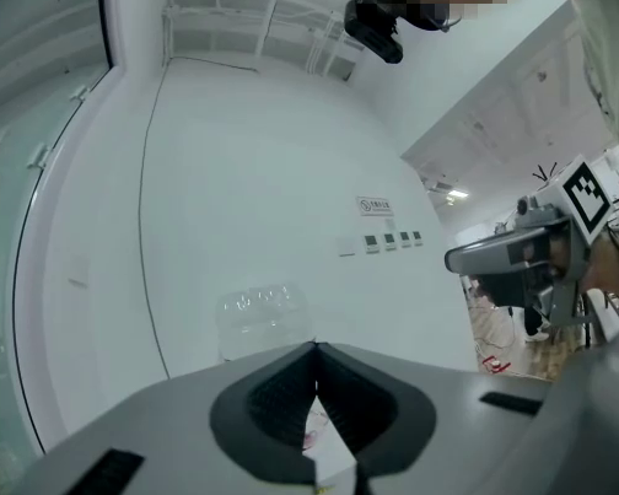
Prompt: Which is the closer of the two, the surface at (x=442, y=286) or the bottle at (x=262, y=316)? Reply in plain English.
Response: In the depth comparison of the surface at (x=442, y=286) and the bottle at (x=262, y=316), the closer one is the bottle at (x=262, y=316).

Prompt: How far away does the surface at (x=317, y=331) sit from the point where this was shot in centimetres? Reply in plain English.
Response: The depth at the surface at (x=317, y=331) is 65.5 cm.

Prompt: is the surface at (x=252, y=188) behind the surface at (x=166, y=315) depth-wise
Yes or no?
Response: Yes

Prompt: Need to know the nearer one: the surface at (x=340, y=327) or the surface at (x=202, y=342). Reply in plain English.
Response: Between the surface at (x=340, y=327) and the surface at (x=202, y=342), the one more in the foreground is the surface at (x=202, y=342).

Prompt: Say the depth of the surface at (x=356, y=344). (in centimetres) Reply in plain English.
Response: Seen from the camera, the surface at (x=356, y=344) lies at a depth of 69.0 cm.

